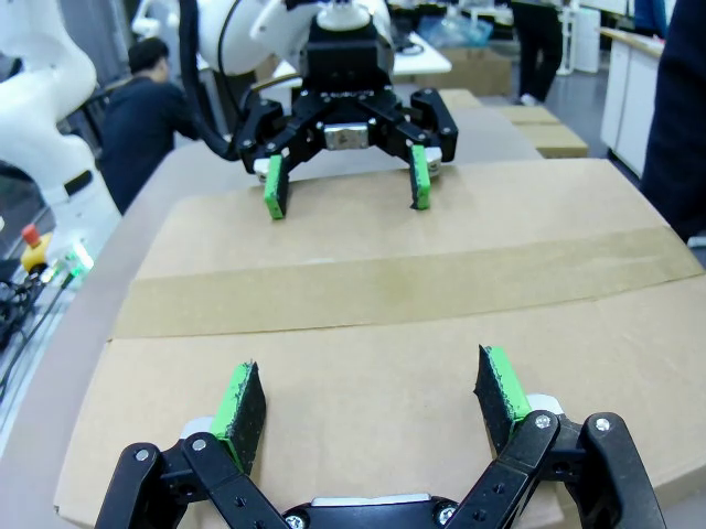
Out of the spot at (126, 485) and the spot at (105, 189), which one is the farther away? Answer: spot at (105, 189)
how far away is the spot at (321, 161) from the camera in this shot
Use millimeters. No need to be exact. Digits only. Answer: 547
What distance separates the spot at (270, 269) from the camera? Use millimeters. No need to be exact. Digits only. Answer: 215
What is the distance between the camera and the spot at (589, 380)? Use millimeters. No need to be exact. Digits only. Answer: 132
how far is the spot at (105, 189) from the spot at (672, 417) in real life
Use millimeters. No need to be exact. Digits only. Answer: 764
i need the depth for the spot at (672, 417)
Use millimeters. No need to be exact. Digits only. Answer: 111
